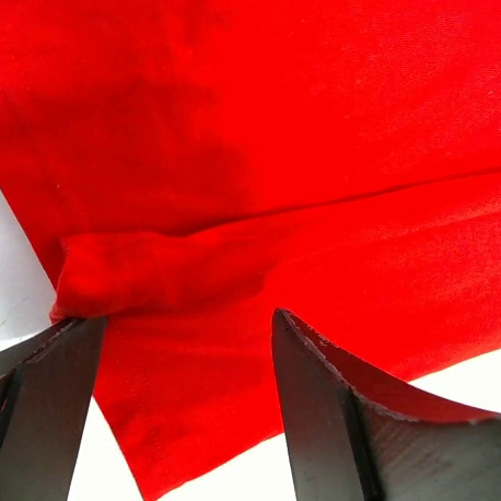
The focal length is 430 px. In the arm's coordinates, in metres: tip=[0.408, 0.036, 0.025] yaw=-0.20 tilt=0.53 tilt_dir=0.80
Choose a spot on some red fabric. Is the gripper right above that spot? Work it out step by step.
Red fabric: pixel (208, 164)
Spot straight below the gripper: (180, 304)
Offset right in the picture ≈ 0.011 m
Offset up in the picture ≈ 0.050 m
Picture right, in the arm's axes = (cos(yaw), sin(yaw)) = (cos(-0.20), sin(-0.20)) = (0.980, -0.199)
Picture up, in the arm's axes = (-sin(yaw), cos(yaw)) = (0.199, 0.980)
Move = offset right · picture right + offset up · picture up = 0.011 · (0.980, -0.199) + 0.050 · (0.199, 0.980) = (0.021, 0.047) m
Target = tip + move = (0.408, 0.036) + (0.021, 0.047) = (0.429, 0.083) m
Distance to move = √(0.021² + 0.047²) = 0.051 m
Lined up (within 0.02 m)? 0.051 ≥ 0.02, so no
